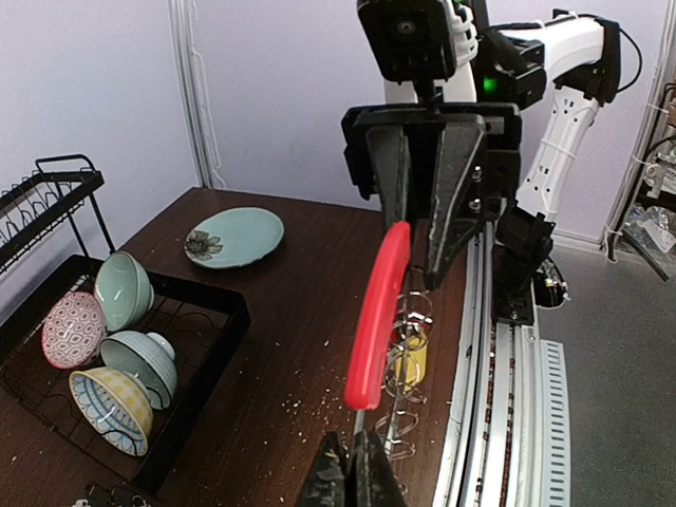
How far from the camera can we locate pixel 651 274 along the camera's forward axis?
578 mm

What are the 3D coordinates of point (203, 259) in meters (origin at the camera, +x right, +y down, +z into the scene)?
(-0.264, -0.009, 0.612)

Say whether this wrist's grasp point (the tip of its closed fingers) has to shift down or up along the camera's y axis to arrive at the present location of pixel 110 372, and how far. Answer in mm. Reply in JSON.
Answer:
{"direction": "down", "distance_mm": 63}

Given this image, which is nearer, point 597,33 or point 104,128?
point 597,33

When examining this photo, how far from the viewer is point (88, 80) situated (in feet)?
1.606

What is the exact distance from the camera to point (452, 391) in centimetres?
42.0

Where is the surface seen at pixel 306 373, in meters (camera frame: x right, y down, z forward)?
(-0.054, 0.142, 0.446)

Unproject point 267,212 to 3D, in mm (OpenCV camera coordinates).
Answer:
(-165, -106, 713)

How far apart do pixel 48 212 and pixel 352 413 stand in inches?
17.11

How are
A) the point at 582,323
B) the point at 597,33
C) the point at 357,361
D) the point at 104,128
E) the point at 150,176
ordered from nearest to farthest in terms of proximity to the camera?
the point at 357,361 < the point at 597,33 < the point at 582,323 < the point at 104,128 < the point at 150,176

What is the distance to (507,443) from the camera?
360 millimetres

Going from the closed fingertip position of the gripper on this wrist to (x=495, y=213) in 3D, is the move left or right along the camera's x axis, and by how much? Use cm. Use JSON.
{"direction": "right", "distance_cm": 8.5}

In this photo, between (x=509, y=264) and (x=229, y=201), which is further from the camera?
(x=229, y=201)

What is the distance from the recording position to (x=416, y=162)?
18.4cm

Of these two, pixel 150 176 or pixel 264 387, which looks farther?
pixel 150 176

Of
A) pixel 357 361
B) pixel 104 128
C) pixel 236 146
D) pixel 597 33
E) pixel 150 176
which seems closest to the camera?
pixel 357 361

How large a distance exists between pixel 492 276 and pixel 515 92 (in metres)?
0.402

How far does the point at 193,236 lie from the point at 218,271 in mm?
114

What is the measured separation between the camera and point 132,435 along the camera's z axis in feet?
1.110

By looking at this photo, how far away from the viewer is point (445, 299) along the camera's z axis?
1.807 feet

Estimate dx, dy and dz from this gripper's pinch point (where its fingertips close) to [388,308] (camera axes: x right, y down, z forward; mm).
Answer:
(10, -40, 4)

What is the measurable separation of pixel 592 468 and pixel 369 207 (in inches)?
26.04

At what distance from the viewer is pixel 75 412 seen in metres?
0.361

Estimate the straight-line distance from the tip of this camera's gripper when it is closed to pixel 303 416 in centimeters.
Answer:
33.5

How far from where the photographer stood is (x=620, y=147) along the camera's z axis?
21.17 inches

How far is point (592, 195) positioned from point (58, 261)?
107.6 centimetres

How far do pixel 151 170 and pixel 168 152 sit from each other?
0.067 meters
